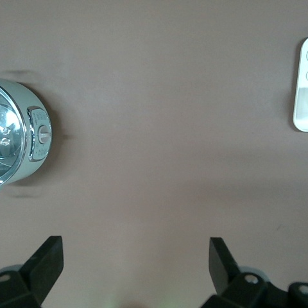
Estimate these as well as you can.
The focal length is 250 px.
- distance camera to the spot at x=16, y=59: 60.6 centimetres
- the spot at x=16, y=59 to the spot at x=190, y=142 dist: 47.4 centimetres
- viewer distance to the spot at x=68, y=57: 60.1 centimetres
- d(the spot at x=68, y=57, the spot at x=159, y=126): 27.6 centimetres
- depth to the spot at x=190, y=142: 62.1 centimetres
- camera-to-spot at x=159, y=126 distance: 61.8 centimetres
